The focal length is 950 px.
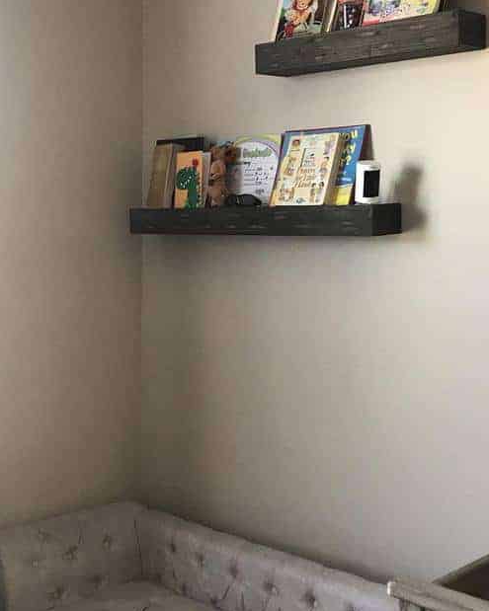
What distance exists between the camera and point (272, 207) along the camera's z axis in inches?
103

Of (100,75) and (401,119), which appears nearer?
(401,119)

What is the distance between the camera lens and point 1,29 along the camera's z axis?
273cm

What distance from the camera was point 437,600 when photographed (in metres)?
1.56

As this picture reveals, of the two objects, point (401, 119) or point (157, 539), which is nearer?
point (401, 119)

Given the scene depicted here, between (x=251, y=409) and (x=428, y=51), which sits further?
(x=251, y=409)

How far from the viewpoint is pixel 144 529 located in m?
3.01

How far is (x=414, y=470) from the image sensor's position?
8.27 ft

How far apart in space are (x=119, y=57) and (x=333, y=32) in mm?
900

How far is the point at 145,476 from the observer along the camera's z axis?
10.7 ft

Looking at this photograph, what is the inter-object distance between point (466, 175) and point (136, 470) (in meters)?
1.57

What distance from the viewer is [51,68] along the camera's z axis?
9.42 ft

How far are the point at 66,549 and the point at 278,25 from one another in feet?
5.37

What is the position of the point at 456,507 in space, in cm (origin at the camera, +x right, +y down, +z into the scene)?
(53, 51, 244)

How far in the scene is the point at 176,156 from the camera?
117 inches

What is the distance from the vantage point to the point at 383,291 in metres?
2.55

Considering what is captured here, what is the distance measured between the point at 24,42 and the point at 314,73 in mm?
875

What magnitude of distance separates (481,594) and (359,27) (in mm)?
1403

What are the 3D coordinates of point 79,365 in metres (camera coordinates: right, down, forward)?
(-0.53, 0.19, 3.03)

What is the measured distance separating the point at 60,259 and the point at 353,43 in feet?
3.72

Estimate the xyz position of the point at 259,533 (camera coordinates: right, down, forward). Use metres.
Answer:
(0.04, 0.69, 2.91)
